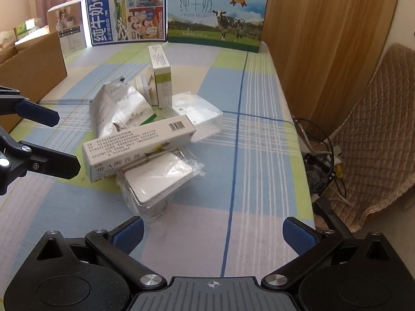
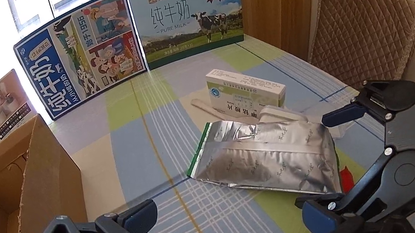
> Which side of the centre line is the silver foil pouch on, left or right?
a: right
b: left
a
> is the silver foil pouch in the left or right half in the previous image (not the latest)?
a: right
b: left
b
